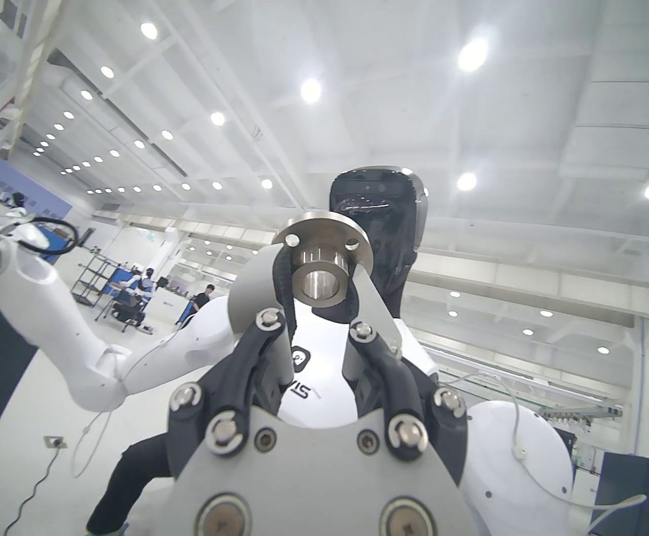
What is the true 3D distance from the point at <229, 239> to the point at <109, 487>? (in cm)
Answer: 745
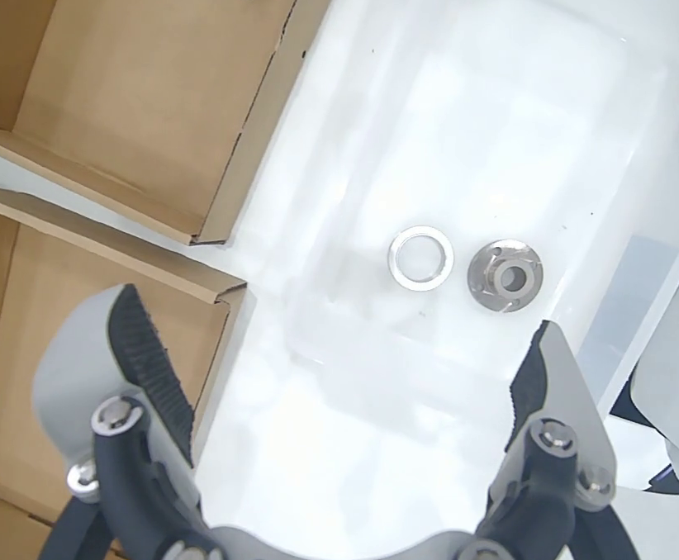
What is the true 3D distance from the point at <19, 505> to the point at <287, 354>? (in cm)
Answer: 32
